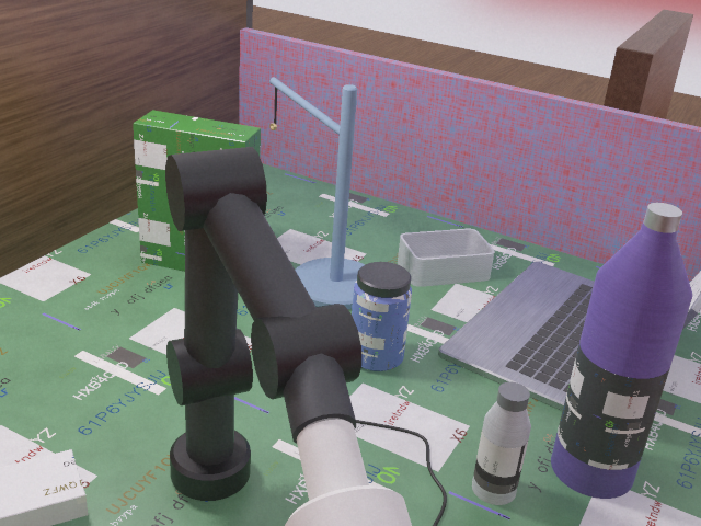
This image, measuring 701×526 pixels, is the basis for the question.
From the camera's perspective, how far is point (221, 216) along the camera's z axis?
0.650 metres

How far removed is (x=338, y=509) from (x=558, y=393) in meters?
0.547

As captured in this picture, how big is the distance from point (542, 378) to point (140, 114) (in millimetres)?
737

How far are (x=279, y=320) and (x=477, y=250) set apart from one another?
28.31 inches

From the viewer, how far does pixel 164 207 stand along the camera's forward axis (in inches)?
46.13

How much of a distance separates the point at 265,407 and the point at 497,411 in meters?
0.282

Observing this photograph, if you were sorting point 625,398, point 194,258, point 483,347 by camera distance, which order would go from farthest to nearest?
point 483,347 > point 625,398 > point 194,258

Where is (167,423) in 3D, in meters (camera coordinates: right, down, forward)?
(-0.203, 0.177, 0.927)

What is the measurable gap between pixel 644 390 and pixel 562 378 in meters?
0.225

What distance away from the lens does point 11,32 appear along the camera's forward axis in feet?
3.474

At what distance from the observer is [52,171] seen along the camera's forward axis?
1190 mm

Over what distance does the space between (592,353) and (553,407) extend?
20.2cm

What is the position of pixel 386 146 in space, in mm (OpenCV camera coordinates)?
(60, -198, 1433)

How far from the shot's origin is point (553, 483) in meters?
0.889

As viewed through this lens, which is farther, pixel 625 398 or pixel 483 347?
pixel 483 347

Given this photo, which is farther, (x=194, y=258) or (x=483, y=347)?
(x=483, y=347)

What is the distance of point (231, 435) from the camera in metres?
0.829

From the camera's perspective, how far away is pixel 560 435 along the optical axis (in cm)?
88.8

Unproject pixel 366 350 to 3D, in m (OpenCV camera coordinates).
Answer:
(0.019, 0.105, 1.019)

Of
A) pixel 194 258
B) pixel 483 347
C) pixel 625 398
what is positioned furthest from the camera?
pixel 483 347

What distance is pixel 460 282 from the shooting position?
124.1cm

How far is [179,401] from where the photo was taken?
783mm
